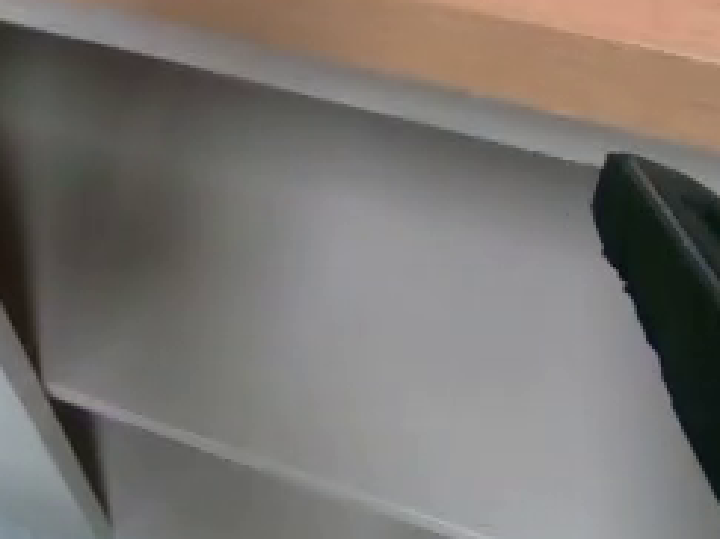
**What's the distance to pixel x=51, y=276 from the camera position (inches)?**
Around 21.7 in

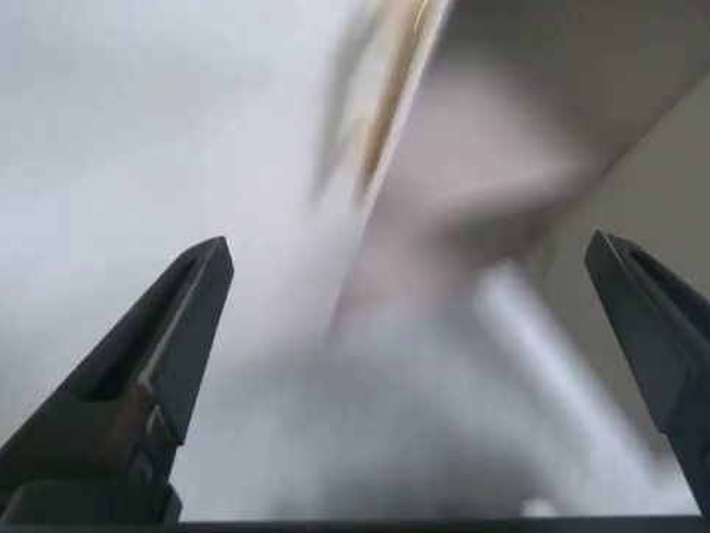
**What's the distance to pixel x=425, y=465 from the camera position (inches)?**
Around 31.9 in

